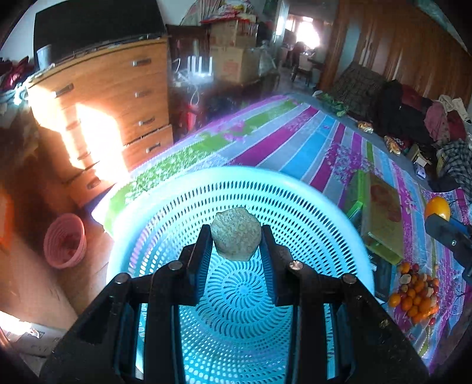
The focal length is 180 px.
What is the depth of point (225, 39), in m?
1.12
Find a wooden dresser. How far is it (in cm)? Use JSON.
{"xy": [118, 103], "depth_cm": 70.5}
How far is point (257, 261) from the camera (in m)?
0.29
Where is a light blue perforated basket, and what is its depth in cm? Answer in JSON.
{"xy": [339, 218], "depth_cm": 24.7}
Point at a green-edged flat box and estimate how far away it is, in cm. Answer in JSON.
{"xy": [380, 216], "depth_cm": 27.1}
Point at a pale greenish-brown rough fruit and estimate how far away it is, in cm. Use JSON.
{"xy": [236, 234], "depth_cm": 10.3}
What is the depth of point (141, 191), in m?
0.35
